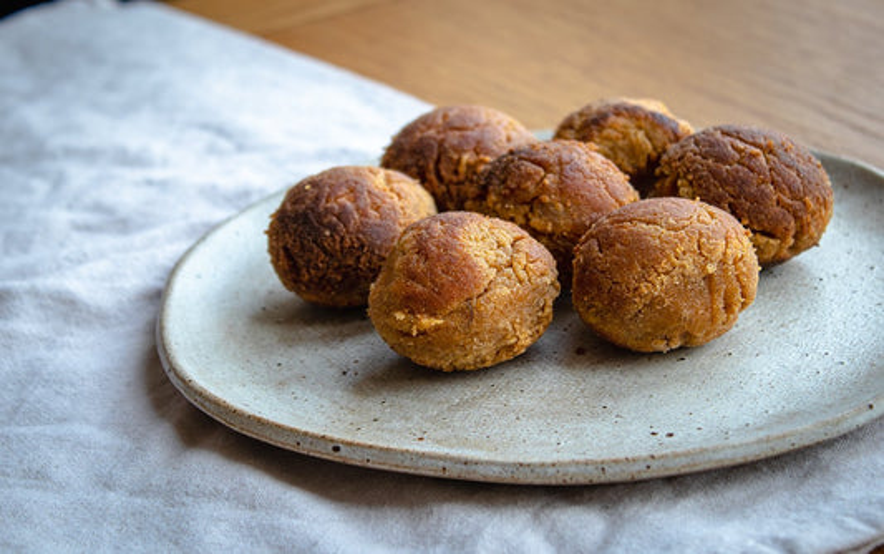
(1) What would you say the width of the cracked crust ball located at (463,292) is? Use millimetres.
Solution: Roughly 52 millimetres.
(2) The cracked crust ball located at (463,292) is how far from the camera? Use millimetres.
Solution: Estimated at 396 millimetres.
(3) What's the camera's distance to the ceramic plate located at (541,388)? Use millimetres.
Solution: 399 millimetres from the camera.
